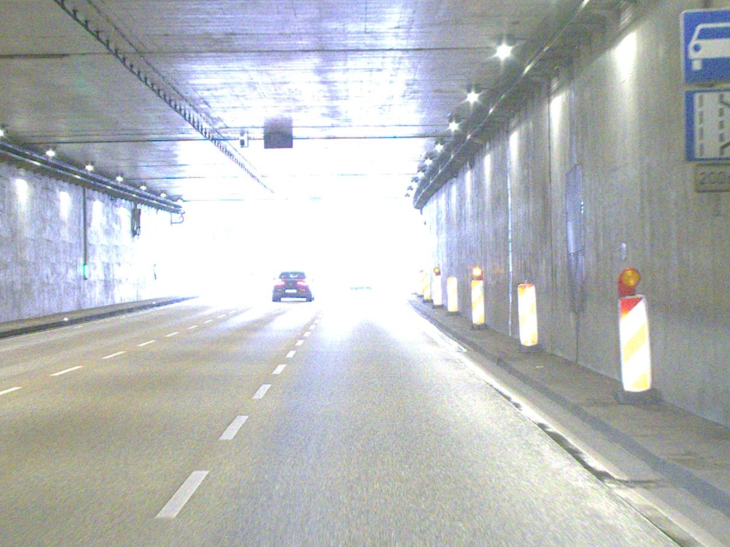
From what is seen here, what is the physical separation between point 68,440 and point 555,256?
761 inches

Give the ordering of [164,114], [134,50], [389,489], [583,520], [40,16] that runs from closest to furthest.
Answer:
1. [583,520]
2. [389,489]
3. [40,16]
4. [134,50]
5. [164,114]

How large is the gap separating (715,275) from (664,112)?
3.70 meters

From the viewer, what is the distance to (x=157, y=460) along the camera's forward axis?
17114 mm

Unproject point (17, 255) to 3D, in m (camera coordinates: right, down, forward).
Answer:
(-9.02, -0.46, 53.98)

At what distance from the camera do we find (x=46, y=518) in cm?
1319

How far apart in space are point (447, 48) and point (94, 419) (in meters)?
14.1

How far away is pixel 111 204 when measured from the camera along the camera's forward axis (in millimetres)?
73585

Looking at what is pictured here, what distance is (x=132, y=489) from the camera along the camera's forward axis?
14997mm

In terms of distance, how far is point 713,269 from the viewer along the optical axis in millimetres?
19906

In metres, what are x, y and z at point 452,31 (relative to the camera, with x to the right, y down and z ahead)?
(1.33, -3.66, 31.63)

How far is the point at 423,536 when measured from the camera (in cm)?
1227

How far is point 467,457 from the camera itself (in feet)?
57.0

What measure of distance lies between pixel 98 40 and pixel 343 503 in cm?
1931

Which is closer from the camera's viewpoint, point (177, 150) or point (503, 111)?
point (503, 111)

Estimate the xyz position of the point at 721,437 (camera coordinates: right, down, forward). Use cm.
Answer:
(302, 138, 1756)

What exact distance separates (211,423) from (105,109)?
25.2 meters

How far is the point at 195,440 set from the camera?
758 inches

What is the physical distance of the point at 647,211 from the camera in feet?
80.6

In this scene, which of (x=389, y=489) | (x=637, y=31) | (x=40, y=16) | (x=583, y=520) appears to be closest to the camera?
(x=583, y=520)

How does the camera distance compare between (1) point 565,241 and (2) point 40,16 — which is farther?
(1) point 565,241

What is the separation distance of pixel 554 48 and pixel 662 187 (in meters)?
11.7

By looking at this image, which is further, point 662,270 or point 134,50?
point 134,50
